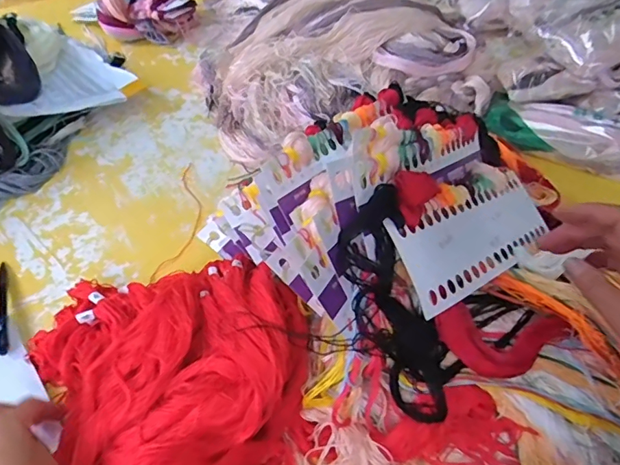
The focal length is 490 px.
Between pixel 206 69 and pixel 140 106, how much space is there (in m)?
0.12

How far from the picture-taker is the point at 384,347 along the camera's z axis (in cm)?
40.4

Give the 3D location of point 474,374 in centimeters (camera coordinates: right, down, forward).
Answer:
(13.9, 11.9, 41.4)

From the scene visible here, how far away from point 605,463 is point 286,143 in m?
0.37

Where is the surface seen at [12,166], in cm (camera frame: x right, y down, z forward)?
(-37.9, -8.4, 62.8)

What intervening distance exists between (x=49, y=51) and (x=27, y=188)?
0.26 meters

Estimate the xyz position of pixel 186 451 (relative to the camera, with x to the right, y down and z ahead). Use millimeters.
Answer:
(-92, 163, 367)

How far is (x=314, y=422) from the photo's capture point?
0.43 m

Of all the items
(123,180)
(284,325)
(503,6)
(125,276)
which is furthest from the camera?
(503,6)

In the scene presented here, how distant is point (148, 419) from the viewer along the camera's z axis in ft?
1.22

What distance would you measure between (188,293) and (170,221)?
0.624 ft

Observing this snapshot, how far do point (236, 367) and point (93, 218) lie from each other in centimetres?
33.2

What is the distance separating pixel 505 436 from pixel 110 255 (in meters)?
0.46

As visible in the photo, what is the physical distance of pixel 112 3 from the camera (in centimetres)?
87.2

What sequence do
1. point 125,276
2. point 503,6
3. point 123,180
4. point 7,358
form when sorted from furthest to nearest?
1. point 503,6
2. point 123,180
3. point 125,276
4. point 7,358

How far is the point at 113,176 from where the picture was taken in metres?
0.67

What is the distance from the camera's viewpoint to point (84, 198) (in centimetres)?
64.1

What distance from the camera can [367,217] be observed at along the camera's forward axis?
0.38 m

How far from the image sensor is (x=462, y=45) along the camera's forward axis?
2.709 ft

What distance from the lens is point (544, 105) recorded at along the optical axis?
30.19 inches

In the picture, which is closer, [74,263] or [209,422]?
[209,422]

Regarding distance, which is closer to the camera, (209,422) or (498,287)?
(209,422)
